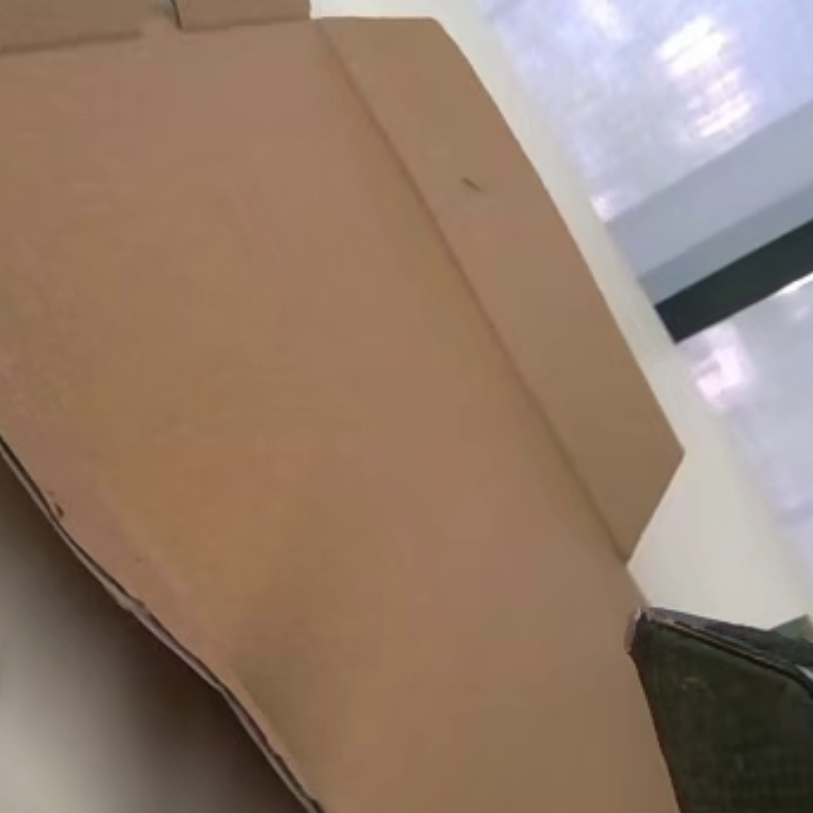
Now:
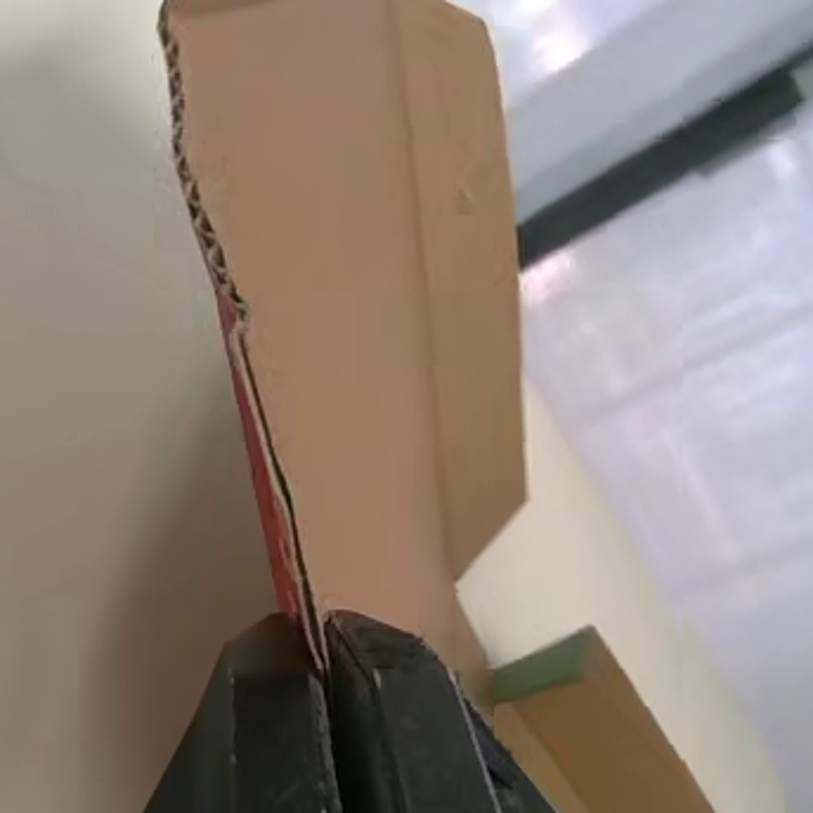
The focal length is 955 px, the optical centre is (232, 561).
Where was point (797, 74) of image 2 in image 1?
out of view
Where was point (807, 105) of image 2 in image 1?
out of view
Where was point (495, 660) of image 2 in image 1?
hidden
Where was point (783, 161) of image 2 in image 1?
out of view
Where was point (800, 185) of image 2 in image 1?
out of view
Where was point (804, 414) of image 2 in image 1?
out of view
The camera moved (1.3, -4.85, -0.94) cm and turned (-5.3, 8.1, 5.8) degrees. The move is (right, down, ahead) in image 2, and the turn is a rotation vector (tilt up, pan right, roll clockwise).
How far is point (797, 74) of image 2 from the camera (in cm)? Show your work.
In image 1: out of view, so can't triangulate
Depth by eye ~ 64.1 cm
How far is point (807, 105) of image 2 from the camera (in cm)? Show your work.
In image 1: out of view, so can't triangulate
Depth by eye ~ 65.1 cm
